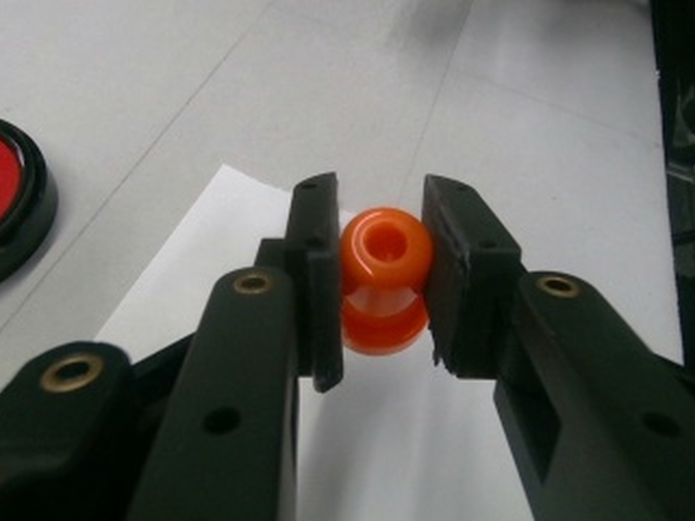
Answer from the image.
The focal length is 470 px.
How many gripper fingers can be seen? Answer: Two fingers
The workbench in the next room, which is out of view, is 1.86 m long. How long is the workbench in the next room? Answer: The workbench in the next room is 1.86 m long.
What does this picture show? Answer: A dark two-fingered gripper is holding a small, shiny orange object above a sheet of white paper on a pale surface.
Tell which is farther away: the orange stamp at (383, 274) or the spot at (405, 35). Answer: The spot at (405, 35) is further away.
